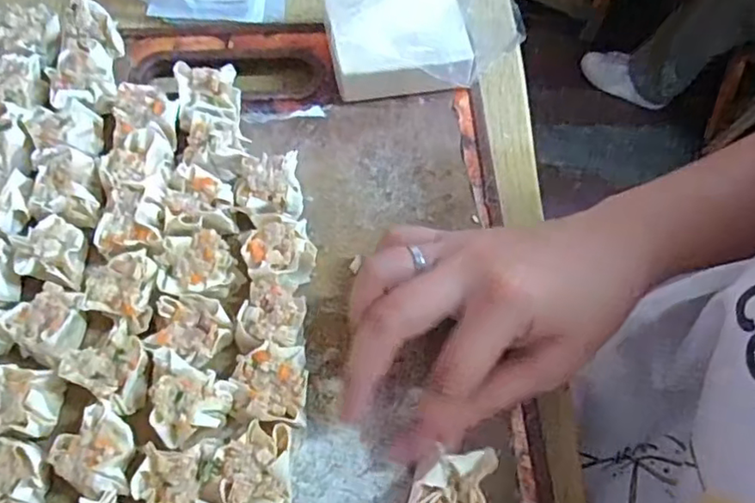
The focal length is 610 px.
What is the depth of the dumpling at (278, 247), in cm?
30.6
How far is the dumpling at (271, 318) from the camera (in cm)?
29.1
